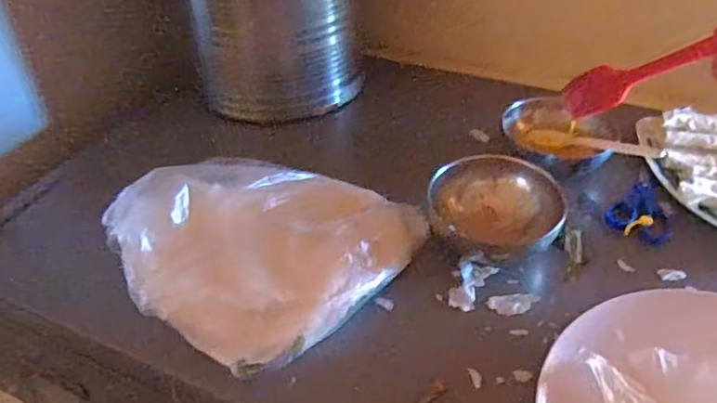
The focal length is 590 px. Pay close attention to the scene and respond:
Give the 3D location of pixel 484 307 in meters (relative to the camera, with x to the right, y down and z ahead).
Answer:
(0.102, 0.086, 0.476)

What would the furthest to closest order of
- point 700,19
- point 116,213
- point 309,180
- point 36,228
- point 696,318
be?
point 700,19
point 36,228
point 309,180
point 116,213
point 696,318

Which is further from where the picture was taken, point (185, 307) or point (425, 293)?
point (425, 293)

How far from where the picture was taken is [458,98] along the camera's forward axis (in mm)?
727

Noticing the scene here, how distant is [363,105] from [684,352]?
44.1 cm

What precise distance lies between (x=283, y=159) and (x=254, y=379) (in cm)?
32.4

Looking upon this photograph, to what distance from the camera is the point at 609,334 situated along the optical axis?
438 millimetres

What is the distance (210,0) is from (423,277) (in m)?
0.371

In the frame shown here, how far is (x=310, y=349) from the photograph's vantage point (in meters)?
0.453

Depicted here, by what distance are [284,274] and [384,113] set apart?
324mm

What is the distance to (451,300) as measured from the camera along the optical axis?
1.579ft

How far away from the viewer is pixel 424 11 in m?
0.841

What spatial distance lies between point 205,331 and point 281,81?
0.339 meters

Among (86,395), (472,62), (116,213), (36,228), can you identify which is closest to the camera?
(116,213)

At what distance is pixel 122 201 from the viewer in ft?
1.630

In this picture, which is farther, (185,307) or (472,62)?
(472,62)

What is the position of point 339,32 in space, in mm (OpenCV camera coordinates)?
(-22, -200, 689)

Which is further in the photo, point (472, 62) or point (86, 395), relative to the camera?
point (86, 395)

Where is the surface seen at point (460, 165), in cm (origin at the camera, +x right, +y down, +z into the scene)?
(8.8, -3.1, 50.6)

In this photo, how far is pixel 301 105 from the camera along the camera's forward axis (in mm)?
701

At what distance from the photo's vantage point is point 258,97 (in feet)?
2.221

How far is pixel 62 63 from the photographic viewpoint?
0.647 meters

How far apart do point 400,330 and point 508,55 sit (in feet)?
1.752
